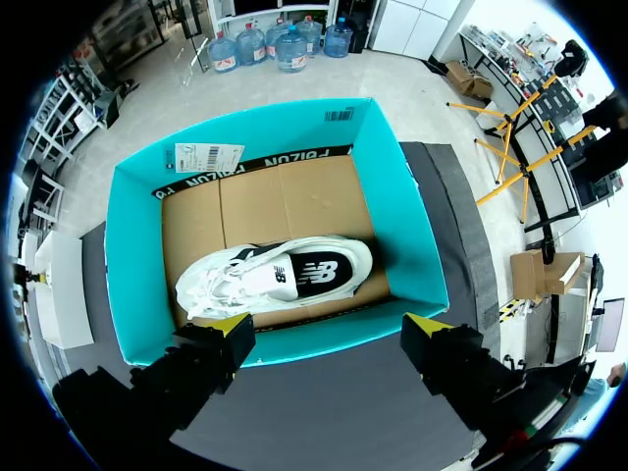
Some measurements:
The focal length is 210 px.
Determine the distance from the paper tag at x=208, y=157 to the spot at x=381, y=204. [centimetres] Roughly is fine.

About 28 cm

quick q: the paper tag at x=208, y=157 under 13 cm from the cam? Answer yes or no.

No

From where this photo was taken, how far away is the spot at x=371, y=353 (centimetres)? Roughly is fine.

About 31 cm

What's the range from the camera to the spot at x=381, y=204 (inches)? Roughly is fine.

About 12 in

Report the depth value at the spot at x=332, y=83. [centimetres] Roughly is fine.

About 141 cm

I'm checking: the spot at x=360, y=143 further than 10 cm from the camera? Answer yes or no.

Yes

